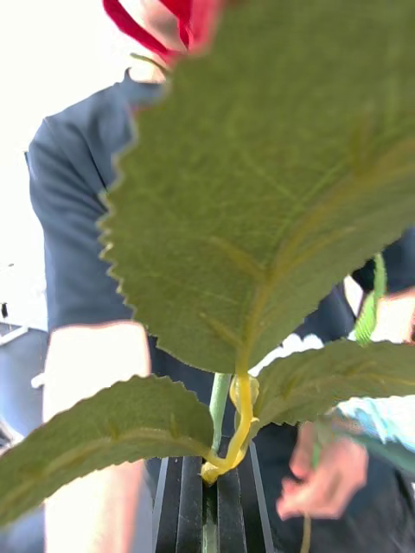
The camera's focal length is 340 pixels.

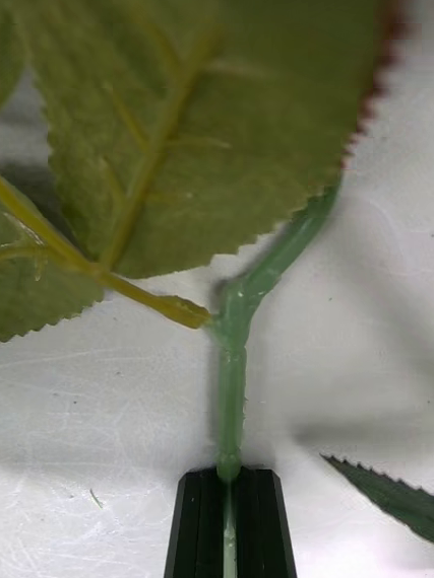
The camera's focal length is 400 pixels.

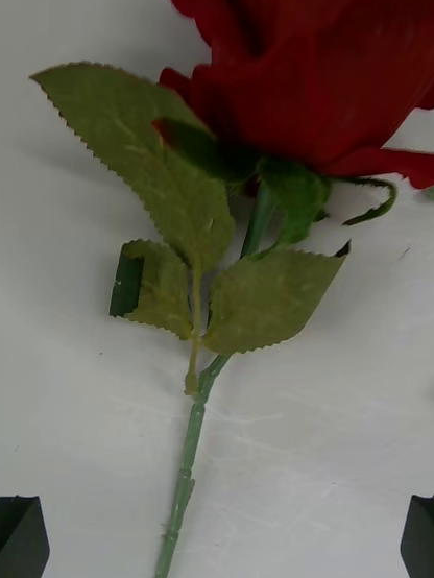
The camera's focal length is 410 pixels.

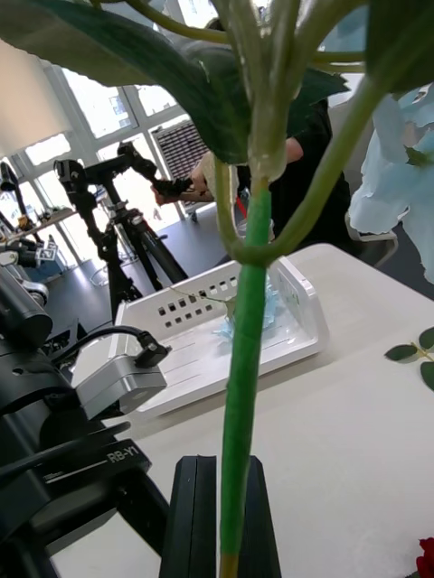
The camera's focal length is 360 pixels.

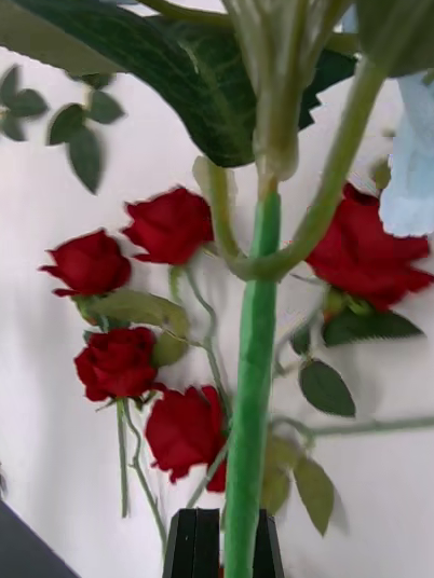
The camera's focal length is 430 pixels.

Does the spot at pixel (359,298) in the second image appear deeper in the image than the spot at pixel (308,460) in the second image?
No
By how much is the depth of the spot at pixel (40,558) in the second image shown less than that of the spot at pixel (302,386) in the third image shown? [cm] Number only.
5
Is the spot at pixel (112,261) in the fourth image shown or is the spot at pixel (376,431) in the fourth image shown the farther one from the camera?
spot at pixel (112,261) in the fourth image shown
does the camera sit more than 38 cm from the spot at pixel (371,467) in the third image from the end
No
